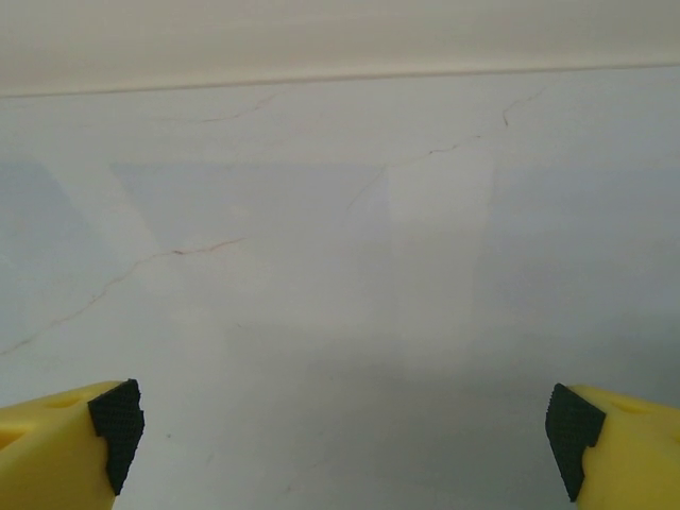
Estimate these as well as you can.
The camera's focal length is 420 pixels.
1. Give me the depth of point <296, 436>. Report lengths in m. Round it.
0.18
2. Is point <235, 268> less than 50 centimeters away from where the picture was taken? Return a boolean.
True
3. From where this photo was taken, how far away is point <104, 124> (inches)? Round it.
16
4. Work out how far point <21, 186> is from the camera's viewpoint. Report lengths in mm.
357
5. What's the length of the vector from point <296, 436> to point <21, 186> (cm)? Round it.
34
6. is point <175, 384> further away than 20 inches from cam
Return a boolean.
False
